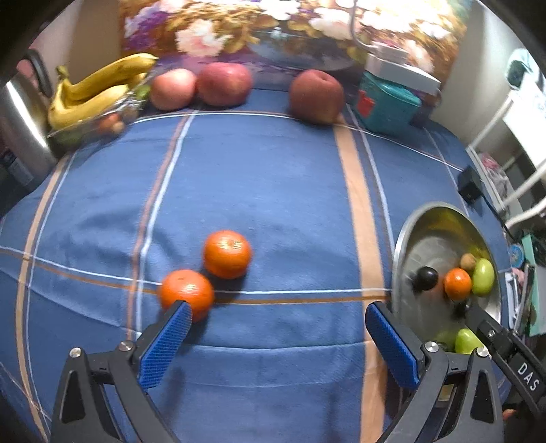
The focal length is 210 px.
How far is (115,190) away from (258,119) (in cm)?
19.8

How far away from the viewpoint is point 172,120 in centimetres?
22.8

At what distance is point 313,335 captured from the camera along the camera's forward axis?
0.154 metres

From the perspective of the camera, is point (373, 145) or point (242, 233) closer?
point (242, 233)

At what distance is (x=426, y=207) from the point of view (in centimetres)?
18.2

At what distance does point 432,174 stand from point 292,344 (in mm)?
329

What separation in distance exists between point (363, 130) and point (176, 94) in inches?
10.94

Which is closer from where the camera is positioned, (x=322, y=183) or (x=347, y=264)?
(x=347, y=264)

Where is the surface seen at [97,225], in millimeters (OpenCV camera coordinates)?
(-190, -16, 162)

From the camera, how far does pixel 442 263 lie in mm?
199

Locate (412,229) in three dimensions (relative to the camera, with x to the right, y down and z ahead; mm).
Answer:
(131, -10, 171)

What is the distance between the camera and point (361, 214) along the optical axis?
0.203m

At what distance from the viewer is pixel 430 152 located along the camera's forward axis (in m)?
0.287

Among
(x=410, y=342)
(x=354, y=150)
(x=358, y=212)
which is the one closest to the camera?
(x=410, y=342)

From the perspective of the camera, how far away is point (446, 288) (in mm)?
175

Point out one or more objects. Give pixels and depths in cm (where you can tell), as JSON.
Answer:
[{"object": "tabletop", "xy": [273, 177], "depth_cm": 20.6}, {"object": "teal container", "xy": [387, 102], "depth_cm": 21.8}, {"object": "floral panel", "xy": [273, 27]}]

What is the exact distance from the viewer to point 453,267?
0.199 m

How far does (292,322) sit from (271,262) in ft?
0.173
